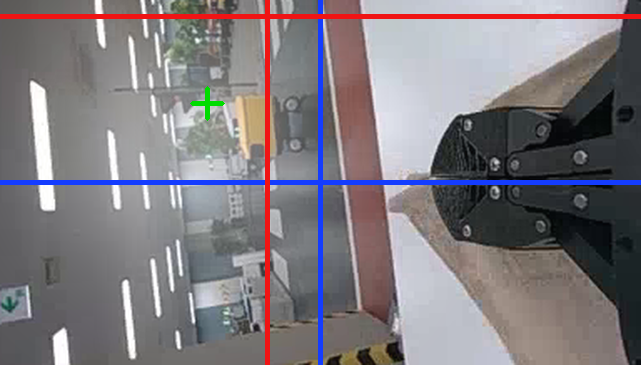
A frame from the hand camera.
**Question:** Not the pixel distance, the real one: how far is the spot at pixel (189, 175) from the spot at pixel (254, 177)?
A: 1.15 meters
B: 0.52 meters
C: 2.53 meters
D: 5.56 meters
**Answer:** D

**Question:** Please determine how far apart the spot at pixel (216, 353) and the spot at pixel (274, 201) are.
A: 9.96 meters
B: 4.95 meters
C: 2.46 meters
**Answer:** B

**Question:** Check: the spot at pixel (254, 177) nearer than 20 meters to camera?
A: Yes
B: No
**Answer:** A

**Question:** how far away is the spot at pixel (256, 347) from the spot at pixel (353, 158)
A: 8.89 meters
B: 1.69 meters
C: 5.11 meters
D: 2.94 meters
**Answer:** B

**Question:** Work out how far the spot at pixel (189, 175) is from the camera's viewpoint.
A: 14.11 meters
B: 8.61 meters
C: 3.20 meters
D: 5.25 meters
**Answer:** A

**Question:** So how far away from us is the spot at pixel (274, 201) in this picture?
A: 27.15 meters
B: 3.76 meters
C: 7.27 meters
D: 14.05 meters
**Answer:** C

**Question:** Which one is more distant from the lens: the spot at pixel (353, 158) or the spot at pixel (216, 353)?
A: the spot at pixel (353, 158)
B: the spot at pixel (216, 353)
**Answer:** A

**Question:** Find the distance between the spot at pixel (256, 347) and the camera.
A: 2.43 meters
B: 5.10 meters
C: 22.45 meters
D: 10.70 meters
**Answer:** A

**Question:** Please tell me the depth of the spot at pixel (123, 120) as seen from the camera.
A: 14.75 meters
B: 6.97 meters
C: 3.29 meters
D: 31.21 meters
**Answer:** B

